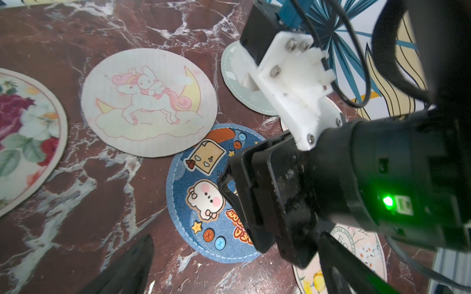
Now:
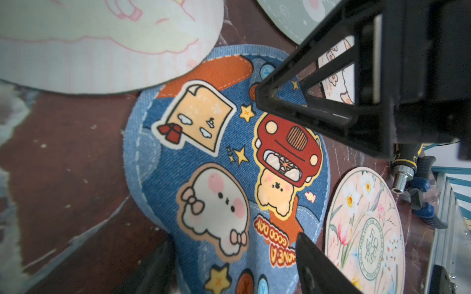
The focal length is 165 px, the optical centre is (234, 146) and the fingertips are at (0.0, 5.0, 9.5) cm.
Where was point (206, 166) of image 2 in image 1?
[202, 180]
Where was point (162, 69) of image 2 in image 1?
[187, 142]
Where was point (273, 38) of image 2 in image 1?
[247, 114]
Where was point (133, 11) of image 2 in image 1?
[176, 120]
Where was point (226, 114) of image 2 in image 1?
[220, 154]
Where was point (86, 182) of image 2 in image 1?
[157, 192]
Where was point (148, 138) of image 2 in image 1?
[181, 164]
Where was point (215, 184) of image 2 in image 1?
[204, 188]
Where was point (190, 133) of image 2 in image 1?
[198, 164]
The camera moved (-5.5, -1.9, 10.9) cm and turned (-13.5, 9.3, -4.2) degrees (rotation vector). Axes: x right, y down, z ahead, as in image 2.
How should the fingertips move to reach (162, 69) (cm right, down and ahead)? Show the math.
In image 1: (187, 142)
Lens distortion: small, but non-square pixels can throw off triangulation
Depth ≈ 10.5 cm
Right of the camera ≈ -4.6 cm
Down from the camera ≈ -4.6 cm
Offset = (right, down, depth) - fingertips = (-4.6, -4.6, 10.5) - (0.0, 5.0, 9.5) = (-4.6, -9.6, 1.0) cm
If I closed now, would that point be between the fingertips? no
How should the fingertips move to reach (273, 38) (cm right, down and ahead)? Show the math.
In image 1: (247, 114)
Lens distortion: small
With the camera's turn undone = (247, 114) rotated by (13.5, -9.3, 4.2) degrees = (224, 71)
Shift in x = 224 - 273 = -49 px
Pixels from centre = 224 - 234 = -10 px
Depth = (focal length · move right - pixels from centre · move ahead) / shift = (165 · (-5.5) - (-10) · 10.9) / (-49) = (-907.5 - (-109)) / (-49) = -798.5 / (-49) = 16.3 cm
Right of the camera ≈ 3.8 cm
Down from the camera ≈ -10.0 cm
Offset = (right, down, depth) - fingertips = (3.8, -10.0, 16.3) - (0.0, 5.0, 9.5) = (3.8, -15.0, 6.8) cm
If I closed now, would that point be between the fingertips? no
